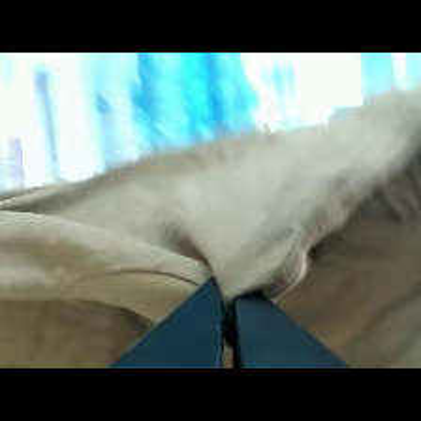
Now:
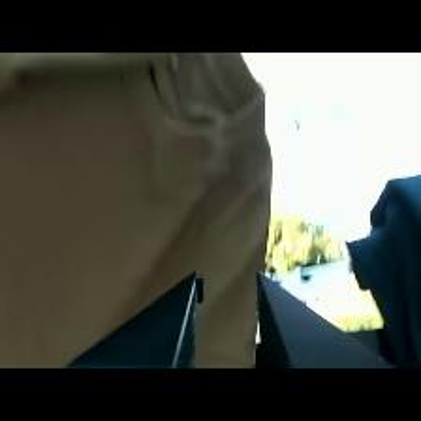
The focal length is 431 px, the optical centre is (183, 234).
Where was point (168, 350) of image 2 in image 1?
on the gripper
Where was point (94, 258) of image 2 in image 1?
out of view
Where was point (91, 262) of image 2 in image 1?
out of view
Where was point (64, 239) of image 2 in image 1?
out of view
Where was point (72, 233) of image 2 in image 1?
out of view
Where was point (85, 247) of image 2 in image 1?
out of view
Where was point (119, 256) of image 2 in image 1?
out of view
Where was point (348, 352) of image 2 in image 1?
on the gripper
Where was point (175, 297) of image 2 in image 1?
on the gripper
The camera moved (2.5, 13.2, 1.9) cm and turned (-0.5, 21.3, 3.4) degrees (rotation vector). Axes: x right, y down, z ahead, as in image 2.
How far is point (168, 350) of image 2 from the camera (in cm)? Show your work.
In image 1: it moves with the camera, so can't triangulate
Estimated depth ≈ 11.2 cm
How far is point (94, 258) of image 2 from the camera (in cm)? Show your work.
In image 1: out of view, so can't triangulate
Estimated depth ≈ 29.3 cm
